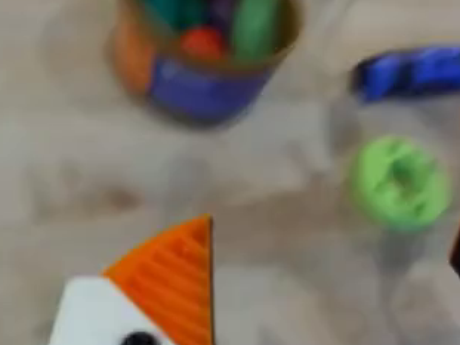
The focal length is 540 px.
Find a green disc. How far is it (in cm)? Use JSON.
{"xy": [398, 178], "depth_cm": 48.8}
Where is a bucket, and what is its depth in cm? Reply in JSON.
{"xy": [204, 89], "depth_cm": 38.9}
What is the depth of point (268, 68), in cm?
38.3
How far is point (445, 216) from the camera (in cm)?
49.8
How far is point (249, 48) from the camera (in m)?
0.418
